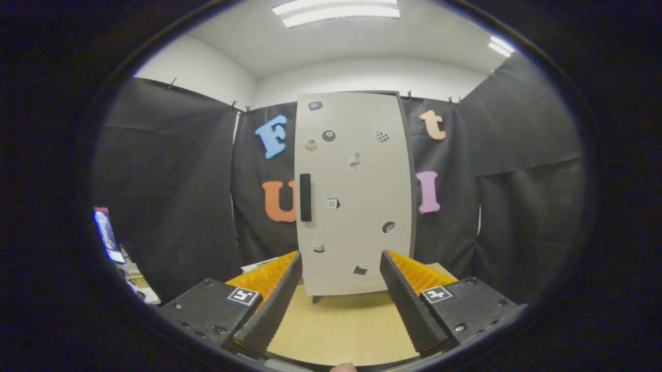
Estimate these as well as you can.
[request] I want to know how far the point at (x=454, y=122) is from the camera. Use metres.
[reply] The estimated depth of the point at (x=454, y=122) from the camera is 0.907 metres.
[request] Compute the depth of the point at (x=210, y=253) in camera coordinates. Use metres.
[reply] From the viewpoint of this photo, the point at (x=210, y=253) is 0.826 metres away.
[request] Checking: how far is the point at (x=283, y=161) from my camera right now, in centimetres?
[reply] From the lens, the point at (x=283, y=161) is about 109.5 centimetres away.
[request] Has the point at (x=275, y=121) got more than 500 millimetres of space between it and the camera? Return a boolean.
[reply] true
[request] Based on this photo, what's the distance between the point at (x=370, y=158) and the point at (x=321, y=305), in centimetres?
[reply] The point at (x=370, y=158) and the point at (x=321, y=305) sit about 75.0 centimetres from each other.
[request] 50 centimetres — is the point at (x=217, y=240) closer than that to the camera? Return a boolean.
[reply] false
